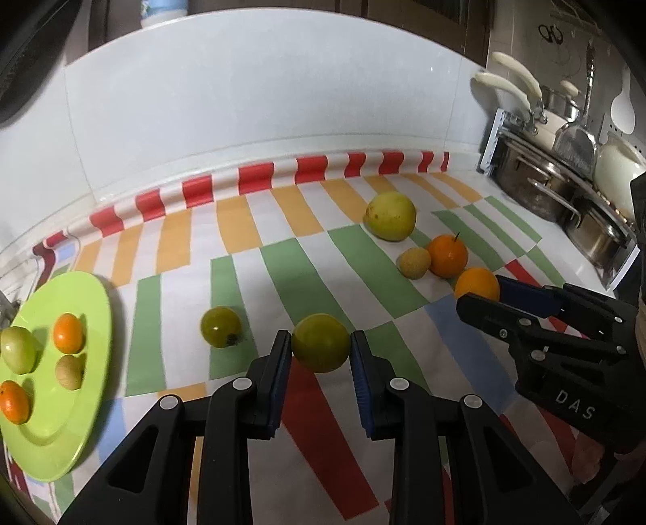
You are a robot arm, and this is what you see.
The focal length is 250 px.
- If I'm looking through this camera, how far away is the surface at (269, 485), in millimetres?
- approx. 98 millimetres
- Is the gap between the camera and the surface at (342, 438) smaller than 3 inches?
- no
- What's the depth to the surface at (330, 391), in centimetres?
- approx. 14.1 centimetres
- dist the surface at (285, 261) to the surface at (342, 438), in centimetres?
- approx. 15.0 centimetres
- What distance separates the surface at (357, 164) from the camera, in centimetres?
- approx. 33.1 centimetres
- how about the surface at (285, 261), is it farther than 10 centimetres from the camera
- yes
